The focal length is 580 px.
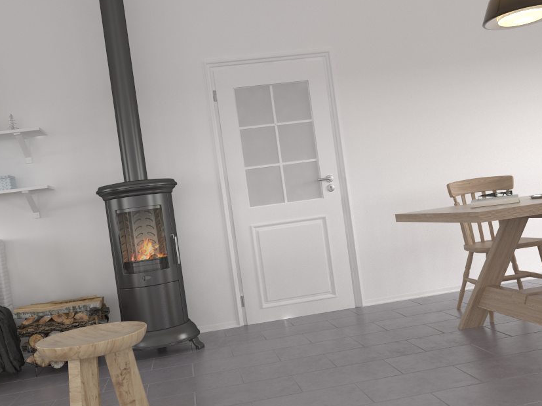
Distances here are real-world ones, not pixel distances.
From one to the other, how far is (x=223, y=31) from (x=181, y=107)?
2.25 ft

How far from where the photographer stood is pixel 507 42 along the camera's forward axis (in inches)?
193

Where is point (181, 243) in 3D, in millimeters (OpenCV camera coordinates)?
(-686, 311, 4460)

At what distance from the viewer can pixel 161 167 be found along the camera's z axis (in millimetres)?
4453

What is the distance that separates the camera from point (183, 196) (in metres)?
4.47

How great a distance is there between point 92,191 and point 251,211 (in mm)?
1217

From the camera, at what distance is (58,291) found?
4311 mm

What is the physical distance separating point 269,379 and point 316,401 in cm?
48

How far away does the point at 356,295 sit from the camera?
4681 millimetres

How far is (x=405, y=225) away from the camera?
4.74m

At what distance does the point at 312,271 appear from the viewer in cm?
461

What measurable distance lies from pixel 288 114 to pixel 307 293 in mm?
1424

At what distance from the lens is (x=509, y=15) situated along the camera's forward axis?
306cm

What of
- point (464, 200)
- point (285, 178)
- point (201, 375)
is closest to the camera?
point (201, 375)

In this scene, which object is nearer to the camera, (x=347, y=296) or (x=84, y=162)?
(x=84, y=162)

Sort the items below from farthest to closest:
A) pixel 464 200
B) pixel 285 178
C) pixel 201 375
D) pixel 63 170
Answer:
pixel 285 178 → pixel 63 170 → pixel 464 200 → pixel 201 375

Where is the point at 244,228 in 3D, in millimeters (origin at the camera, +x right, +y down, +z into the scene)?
(-205, 198, 4542)

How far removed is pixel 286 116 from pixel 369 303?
1.64 meters

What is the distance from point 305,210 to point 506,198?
6.35 feet

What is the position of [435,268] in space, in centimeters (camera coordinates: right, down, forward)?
(135, 54, 476)

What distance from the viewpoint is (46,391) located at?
332 cm

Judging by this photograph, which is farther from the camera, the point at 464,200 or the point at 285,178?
the point at 285,178

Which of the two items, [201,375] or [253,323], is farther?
[253,323]
